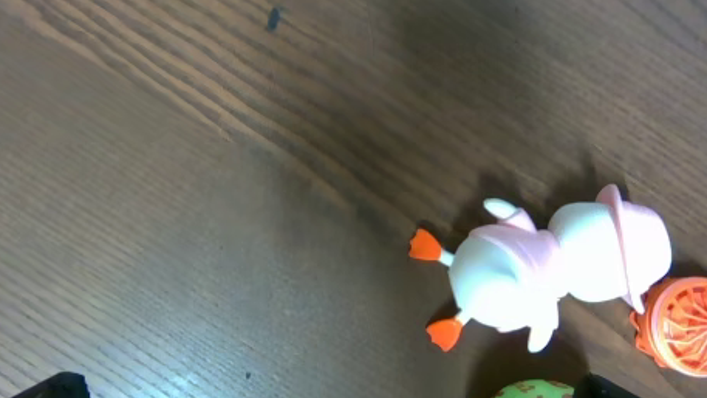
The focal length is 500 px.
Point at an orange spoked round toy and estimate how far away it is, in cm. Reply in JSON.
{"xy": [690, 325], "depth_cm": 26.1}
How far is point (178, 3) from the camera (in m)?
0.28
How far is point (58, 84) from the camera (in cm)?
27.1
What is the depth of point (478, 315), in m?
0.25
